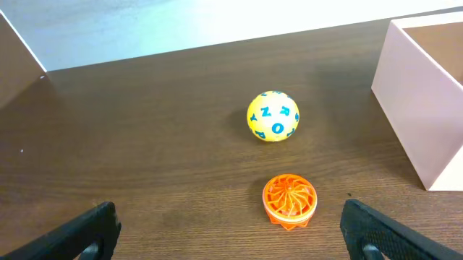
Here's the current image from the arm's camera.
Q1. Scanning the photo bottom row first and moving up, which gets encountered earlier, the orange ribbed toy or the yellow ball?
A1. The orange ribbed toy.

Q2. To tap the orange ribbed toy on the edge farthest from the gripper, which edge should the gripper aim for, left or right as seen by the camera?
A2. Right.

